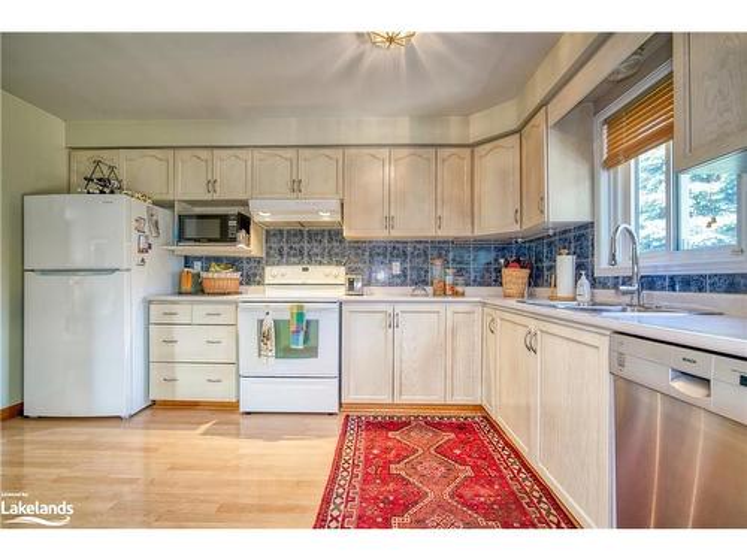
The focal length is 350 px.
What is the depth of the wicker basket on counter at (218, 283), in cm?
306.6
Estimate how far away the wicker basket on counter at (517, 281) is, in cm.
286.3
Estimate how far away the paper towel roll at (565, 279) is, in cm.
236.3
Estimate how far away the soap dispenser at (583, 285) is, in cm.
199.6
